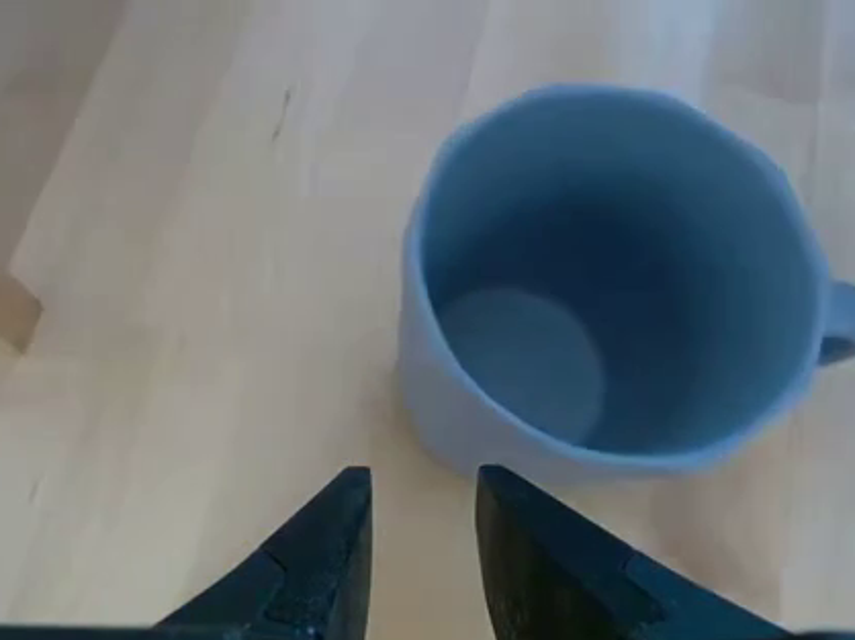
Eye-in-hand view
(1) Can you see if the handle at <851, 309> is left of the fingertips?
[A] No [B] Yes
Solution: [A] No
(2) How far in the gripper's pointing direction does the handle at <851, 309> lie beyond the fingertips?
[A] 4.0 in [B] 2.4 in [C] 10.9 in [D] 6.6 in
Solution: [B] 2.4 in
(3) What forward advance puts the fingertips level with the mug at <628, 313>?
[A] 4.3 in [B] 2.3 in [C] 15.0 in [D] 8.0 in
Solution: [A] 4.3 in
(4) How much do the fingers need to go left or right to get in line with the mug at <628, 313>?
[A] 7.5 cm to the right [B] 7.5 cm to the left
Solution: [A] 7.5 cm to the right
